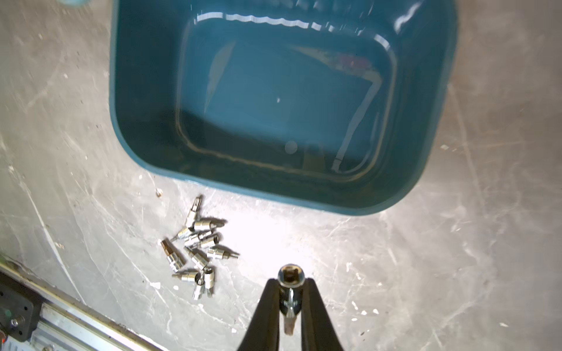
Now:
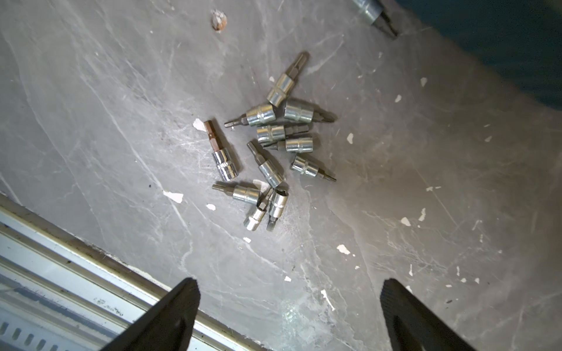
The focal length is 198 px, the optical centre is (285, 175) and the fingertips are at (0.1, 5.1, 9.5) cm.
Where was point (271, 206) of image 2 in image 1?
[204, 281]
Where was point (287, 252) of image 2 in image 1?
[227, 310]
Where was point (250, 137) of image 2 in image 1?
[183, 244]
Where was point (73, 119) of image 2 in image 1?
[105, 253]
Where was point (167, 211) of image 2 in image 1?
[154, 295]
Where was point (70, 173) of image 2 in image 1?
[106, 282]
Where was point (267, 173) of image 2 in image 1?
[196, 262]
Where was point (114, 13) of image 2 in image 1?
[117, 202]
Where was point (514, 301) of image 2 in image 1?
[420, 325]
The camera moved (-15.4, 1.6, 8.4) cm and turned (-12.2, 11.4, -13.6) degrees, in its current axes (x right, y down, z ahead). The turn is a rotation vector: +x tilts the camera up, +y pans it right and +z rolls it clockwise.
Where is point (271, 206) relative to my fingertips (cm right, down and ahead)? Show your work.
In image 1: (204, 281)
Lens distortion: small
Corrected for the turn = (204, 281) rotated by (12.2, -11.4, 13.6) degrees = (143, 214)
Parallax in x = 143 − 271 = -128 px
Pixels from centre = 143 − 285 = -142 px
Depth = (focal length × move right − pixels from centre × move ahead) / parallax = (198 × (-15.4) − (-142) × 8.4) / (-128) = (-3049.2 − (-1192.8)) / (-128) = -1856.4 / (-128) = 14.5 cm
Right of the camera ≈ -1.0 cm
Down from the camera ≈ 2.1 cm
Offset = (right, down, depth) − fingertips = (-1.0, 2.1, 14.5) − (0.1, 5.1, 9.5) = (-1.1, -3.0, 5.0) cm
Between the fingers? no
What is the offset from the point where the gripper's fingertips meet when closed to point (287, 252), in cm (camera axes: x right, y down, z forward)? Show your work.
In image 1: (227, 310)
Lens distortion: small
Corrected for the turn = (227, 310) rotated by (12.2, -11.4, 13.6) degrees = (164, 244)
Parallax in x = 164 − 287 = -123 px
Pixels from centre = 164 − 285 = -121 px
Depth = (focal length × move right − pixels from centre × move ahead) / parallax = (198 × (-15.4) − (-121) × 8.4) / (-123) = (-3049.2 − (-1016.4)) / (-123) = -2032.8 / (-123) = 16.5 cm
Right of the camera ≈ 0.1 cm
Down from the camera ≈ 6.0 cm
Offset = (right, down, depth) − fingertips = (0.1, 6.0, 16.5) − (0.1, 5.1, 9.5) = (0.0, 0.9, 7.0) cm
Between the fingers? no
